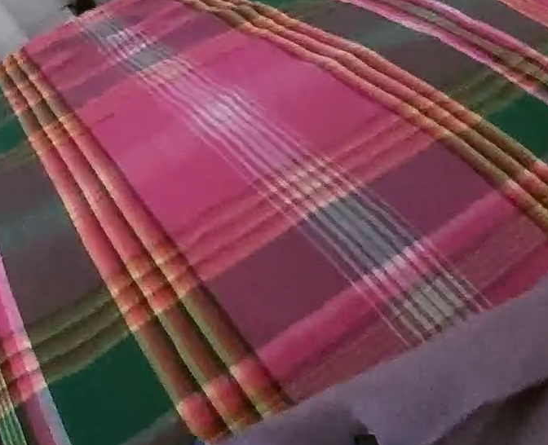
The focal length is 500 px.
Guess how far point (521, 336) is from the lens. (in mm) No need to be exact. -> That's 129 mm.
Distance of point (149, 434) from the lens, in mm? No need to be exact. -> Depth: 155 mm.
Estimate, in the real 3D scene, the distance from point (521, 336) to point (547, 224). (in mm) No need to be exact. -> Looks like 72 mm.
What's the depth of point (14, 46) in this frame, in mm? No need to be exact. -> Around 962 mm.
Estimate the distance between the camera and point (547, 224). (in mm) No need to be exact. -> The camera is 180 mm from point (547, 224).
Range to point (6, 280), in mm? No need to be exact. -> Roughly 213 mm.
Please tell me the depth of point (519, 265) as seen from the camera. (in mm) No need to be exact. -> It's 171 mm away.
